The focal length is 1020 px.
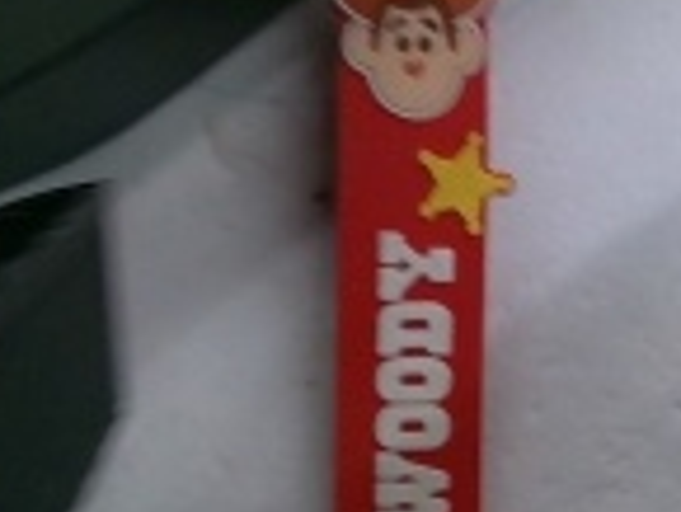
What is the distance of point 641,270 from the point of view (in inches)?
4.77

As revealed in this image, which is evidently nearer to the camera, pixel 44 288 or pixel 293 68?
pixel 44 288

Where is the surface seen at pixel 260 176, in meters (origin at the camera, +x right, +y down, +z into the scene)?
(-0.009, -0.010, 0.121)

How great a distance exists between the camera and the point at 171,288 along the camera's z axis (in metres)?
0.120

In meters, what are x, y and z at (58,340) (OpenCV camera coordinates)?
(-0.023, 0.007, 0.085)

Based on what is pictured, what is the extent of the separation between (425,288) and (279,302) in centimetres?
1.9

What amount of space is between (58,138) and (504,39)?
5.4 cm

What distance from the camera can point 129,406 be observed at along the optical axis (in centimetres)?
11.8

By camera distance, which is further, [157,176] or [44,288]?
[157,176]

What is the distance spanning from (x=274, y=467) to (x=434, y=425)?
0.065 ft

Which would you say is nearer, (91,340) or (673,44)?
(91,340)

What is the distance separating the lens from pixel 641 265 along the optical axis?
12.1 centimetres

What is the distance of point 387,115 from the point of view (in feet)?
0.352

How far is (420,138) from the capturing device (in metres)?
0.107

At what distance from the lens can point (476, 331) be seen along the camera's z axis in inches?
4.34

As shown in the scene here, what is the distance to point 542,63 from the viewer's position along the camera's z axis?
0.123m

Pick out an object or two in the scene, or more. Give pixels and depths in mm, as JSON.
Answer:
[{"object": "red Woody strap", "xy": [415, 354], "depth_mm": 110}]
